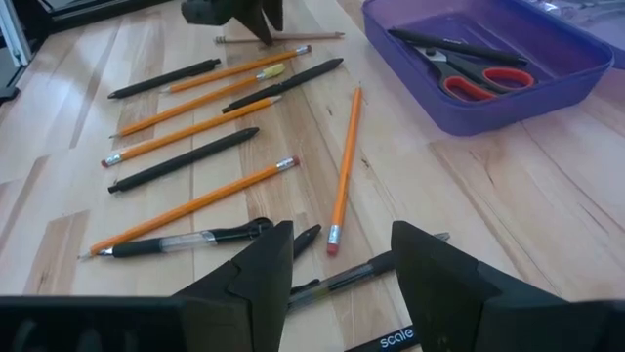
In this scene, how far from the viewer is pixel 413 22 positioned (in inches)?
15.04

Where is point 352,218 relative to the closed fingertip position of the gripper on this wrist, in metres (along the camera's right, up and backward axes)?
(0.017, -0.010, -0.118)

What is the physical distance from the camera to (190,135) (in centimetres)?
31.7

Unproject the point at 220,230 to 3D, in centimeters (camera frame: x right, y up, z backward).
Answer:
(-6.8, -3.8, -23.1)

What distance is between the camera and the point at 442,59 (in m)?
0.32

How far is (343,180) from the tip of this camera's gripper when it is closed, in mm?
138

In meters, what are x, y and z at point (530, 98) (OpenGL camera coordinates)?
(0.161, 0.060, -0.234)

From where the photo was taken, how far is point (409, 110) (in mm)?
289

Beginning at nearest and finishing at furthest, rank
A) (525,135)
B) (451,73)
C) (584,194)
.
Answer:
(584,194) → (525,135) → (451,73)

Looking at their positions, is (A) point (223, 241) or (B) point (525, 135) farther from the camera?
(B) point (525, 135)

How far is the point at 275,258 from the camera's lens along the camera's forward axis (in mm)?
76

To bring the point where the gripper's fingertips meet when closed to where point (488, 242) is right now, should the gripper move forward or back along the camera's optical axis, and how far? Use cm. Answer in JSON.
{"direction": "forward", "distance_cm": 9.1}

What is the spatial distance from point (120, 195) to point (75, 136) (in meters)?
0.13

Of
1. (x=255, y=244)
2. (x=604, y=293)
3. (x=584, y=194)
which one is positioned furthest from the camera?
(x=584, y=194)

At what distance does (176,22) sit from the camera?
0.52 m

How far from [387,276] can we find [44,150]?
382mm

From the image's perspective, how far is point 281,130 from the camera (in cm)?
30.1

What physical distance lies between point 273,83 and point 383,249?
0.23 metres

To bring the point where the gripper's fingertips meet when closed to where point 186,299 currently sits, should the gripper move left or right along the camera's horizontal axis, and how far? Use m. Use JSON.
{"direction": "left", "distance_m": 0.025}

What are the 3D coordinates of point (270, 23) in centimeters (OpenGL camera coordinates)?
(-6.1, 21.3, -43.7)

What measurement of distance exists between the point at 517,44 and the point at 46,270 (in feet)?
1.55

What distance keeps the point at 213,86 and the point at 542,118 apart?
1.086 ft

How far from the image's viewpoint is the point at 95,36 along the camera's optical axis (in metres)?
0.53

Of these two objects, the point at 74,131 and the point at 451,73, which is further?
the point at 74,131

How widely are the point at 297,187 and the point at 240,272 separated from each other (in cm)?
18.7

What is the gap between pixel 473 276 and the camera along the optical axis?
6.7 centimetres

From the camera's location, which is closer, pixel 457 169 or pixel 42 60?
pixel 457 169
